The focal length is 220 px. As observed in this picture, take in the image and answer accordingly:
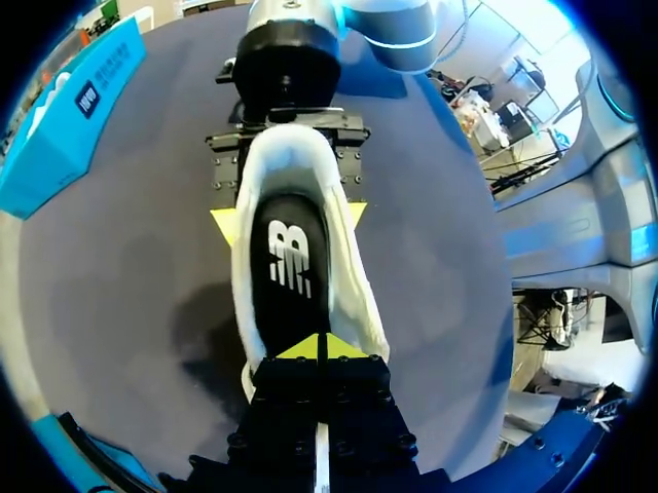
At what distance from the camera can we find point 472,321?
9.28 inches

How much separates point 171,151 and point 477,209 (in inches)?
16.90

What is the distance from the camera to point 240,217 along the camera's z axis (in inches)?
4.41

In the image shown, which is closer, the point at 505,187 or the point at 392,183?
the point at 392,183

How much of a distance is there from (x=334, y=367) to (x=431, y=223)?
22.0cm

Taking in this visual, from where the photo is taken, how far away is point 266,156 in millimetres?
99

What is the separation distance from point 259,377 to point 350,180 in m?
0.14

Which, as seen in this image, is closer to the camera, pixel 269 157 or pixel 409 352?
pixel 269 157

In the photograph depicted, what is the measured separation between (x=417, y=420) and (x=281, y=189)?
0.992 feet

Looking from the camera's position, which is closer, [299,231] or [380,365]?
[380,365]

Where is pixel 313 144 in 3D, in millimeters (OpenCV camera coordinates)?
(-6, -51, 95)

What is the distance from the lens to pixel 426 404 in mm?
201

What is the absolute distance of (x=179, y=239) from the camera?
0.18m

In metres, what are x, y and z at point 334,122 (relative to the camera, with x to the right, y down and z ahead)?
(0.007, -0.097, 0.144)

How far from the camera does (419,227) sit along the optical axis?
23.8cm

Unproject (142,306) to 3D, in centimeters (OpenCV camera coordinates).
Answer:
(-18.4, 5.5, 15.4)

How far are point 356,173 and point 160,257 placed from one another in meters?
0.20

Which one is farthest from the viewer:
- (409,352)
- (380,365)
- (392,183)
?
(392,183)

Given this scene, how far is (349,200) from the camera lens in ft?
0.51

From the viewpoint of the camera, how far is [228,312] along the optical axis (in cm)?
17.7

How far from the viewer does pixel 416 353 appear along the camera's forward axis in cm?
21.0

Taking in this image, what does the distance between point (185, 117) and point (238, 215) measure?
220mm

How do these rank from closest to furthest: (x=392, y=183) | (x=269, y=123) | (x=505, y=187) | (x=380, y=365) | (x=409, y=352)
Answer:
(x=380, y=365) < (x=269, y=123) < (x=409, y=352) < (x=392, y=183) < (x=505, y=187)
